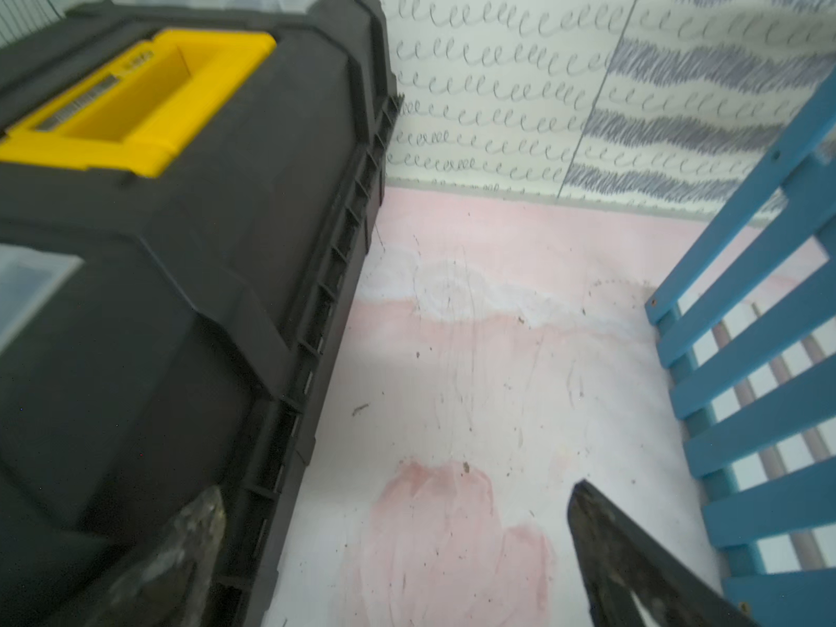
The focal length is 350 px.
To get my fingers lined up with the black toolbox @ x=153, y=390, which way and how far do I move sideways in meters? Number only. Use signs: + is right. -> -0.064
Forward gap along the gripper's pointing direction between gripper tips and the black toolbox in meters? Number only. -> 0.010
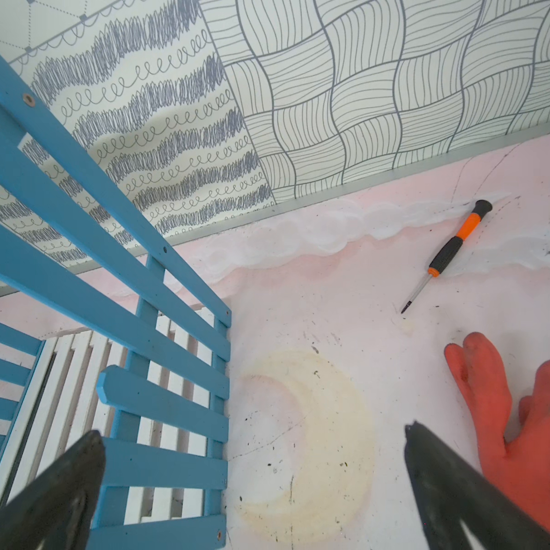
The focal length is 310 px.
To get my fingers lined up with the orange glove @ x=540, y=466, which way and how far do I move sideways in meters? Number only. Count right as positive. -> 0.186
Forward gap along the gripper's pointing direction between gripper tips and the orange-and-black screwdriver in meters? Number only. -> 0.224
